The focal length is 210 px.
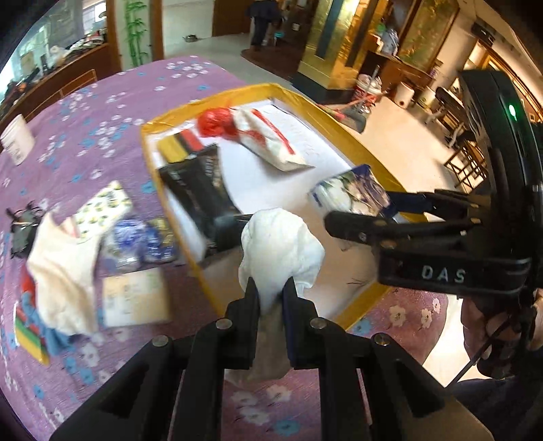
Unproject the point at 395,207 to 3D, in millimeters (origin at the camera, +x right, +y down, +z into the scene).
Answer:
(115, -20, 167)

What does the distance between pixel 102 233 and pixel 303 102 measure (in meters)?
0.32

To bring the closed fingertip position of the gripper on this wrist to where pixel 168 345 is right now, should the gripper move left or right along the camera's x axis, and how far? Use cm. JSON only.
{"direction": "left", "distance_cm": 3.8}

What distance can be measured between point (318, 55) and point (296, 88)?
48.6cm

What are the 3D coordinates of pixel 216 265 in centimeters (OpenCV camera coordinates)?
(-4.9, 3.4, 18.1)

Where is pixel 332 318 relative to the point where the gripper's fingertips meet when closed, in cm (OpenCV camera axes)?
(5.7, 4.8, 4.3)

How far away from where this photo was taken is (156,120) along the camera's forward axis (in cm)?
22.3

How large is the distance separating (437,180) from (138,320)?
2.48 m

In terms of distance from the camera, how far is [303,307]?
0.296ft

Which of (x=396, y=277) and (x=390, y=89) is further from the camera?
(x=390, y=89)

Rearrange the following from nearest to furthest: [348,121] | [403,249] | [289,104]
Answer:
[403,249] → [289,104] → [348,121]

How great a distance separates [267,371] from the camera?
0.302ft

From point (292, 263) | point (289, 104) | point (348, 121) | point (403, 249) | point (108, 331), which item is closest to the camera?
point (403, 249)

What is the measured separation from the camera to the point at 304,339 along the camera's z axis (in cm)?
7.2

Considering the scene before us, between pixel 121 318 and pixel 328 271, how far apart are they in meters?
0.20

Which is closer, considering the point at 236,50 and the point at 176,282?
the point at 176,282

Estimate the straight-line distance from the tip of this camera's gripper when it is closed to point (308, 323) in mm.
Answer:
54

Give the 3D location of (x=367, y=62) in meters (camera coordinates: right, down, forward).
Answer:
(1.020, -1.748, 1.504)

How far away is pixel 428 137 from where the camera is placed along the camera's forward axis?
2145mm

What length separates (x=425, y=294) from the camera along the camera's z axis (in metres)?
0.19

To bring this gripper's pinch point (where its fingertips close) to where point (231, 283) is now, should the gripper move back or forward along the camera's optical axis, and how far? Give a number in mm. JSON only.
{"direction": "forward", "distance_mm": 48}

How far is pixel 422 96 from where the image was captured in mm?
2585

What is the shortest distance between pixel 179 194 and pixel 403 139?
2.47 metres

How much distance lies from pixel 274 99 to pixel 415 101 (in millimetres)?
4317

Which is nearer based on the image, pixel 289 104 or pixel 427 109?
pixel 289 104

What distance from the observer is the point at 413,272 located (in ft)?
0.23

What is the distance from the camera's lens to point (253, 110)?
0.23 m
